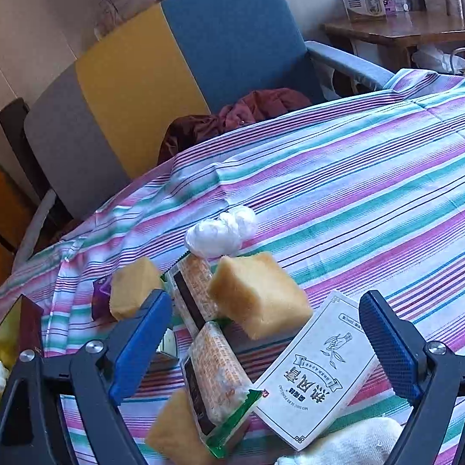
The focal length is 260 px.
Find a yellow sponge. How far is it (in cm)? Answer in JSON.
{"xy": [250, 289], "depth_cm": 18.8}
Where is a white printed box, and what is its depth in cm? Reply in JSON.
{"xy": [314, 378], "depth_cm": 13.3}
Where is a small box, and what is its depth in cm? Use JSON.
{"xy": [365, 6], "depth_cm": 70.1}
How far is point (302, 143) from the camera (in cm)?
36.8
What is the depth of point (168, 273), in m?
0.27
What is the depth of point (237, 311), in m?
0.18
